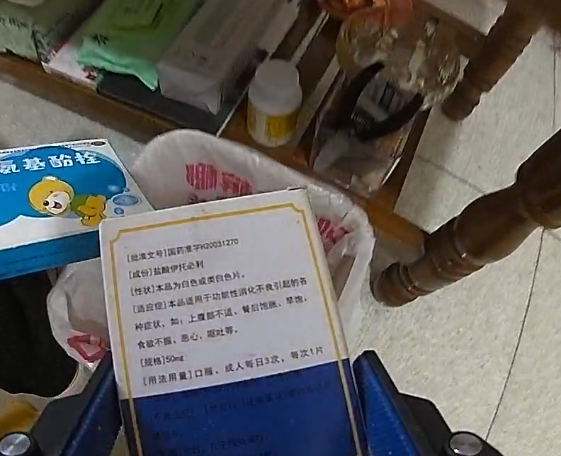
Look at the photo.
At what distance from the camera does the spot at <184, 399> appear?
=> 9.9 centimetres.
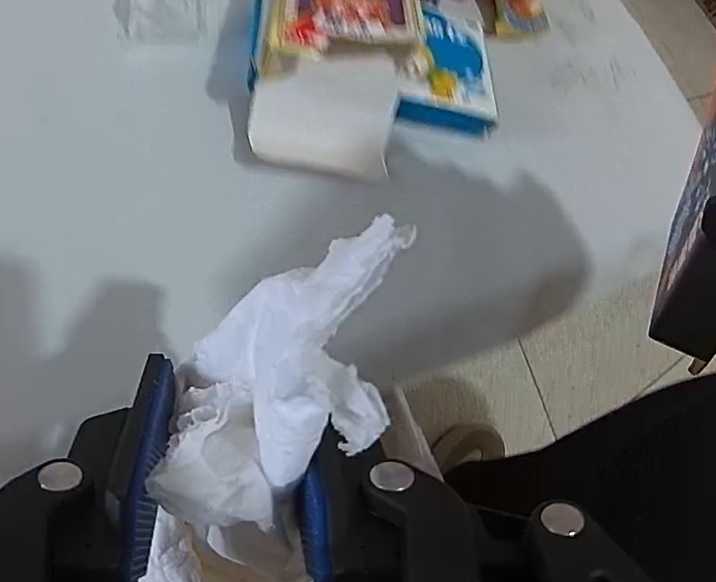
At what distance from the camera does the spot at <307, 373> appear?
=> 9.2 centimetres.
